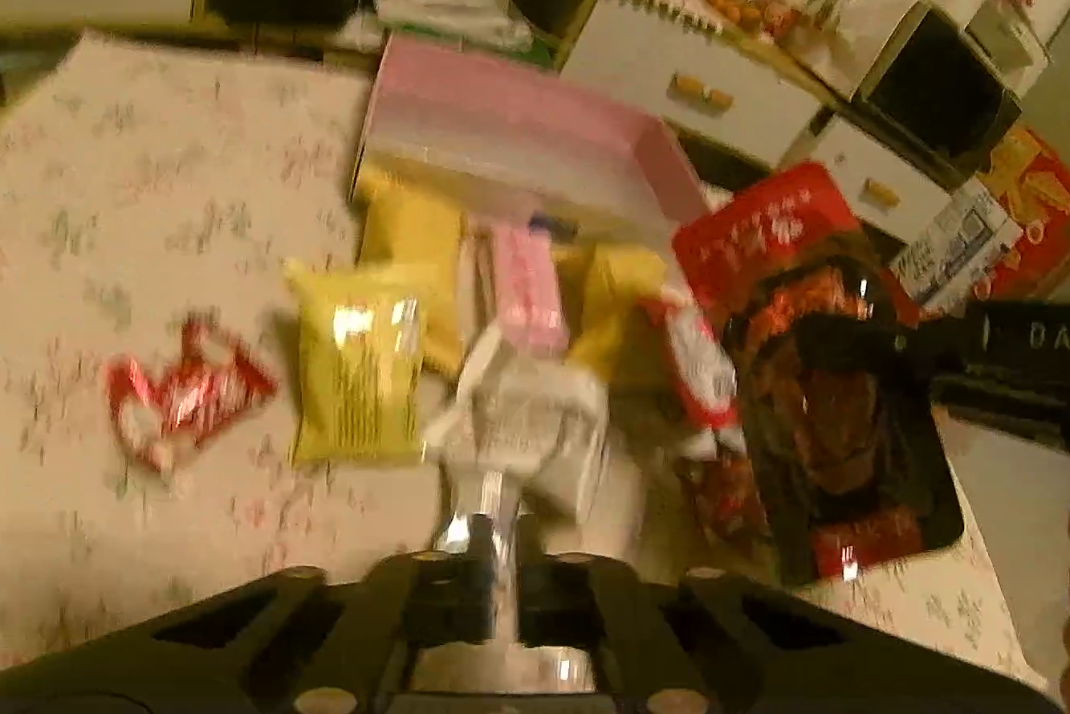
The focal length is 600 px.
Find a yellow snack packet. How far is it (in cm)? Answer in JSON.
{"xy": [362, 319], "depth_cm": 23.0}
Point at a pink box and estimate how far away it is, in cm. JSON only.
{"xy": [514, 141], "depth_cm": 46.0}
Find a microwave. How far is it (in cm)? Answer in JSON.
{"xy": [915, 79], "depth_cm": 77.8}
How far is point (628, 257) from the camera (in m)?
0.34
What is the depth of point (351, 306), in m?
0.23
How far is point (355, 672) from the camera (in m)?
0.07
